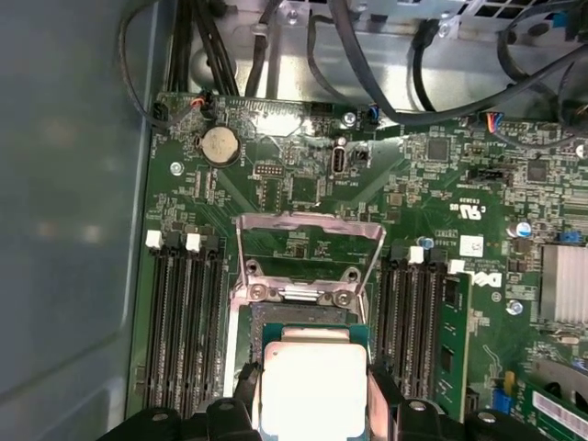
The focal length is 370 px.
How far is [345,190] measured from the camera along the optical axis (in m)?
0.21

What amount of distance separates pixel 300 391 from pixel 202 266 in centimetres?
8.7

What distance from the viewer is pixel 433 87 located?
0.732ft

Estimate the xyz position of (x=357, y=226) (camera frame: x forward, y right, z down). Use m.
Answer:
(0.204, 0.036, 0.001)

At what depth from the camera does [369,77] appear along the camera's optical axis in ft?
0.53

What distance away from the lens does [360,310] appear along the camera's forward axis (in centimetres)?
19.8

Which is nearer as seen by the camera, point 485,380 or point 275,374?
point 275,374

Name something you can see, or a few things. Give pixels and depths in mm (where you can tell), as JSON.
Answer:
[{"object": "green memory stick", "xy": [452, 341], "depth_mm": 183}, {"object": "open black socket", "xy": [303, 317]}, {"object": "cpu", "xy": [312, 387], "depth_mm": 148}]

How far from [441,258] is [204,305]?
129 mm

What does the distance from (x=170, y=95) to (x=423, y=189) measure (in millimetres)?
154

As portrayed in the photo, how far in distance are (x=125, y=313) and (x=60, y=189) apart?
0.09 metres

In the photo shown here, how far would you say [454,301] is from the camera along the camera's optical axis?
183mm

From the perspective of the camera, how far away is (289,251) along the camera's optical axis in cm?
20.5

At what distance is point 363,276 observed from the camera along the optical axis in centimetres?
20.4

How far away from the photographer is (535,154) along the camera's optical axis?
0.21 metres

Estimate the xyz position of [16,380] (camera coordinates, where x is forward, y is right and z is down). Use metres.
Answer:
(0.118, -0.091, 0.051)

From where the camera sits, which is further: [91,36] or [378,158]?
[378,158]
